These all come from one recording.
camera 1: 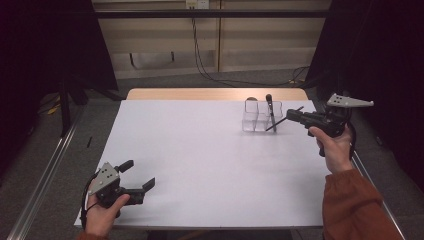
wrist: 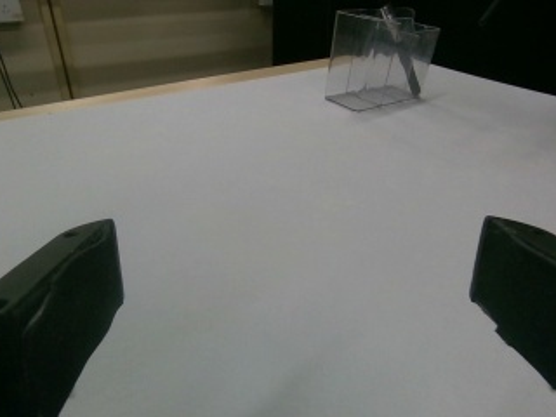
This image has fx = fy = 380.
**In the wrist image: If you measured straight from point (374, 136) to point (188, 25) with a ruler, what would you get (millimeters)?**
It's about 1420 mm.

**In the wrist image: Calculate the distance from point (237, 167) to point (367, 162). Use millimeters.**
The distance is about 119 mm.

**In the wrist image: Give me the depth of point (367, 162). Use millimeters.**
About 347 mm.

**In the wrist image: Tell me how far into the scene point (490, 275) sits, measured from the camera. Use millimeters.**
Roughly 79 mm from the viewpoint.

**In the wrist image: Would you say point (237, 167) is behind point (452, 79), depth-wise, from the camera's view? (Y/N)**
N

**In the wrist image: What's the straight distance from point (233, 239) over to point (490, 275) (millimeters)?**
That's roughly 181 mm.

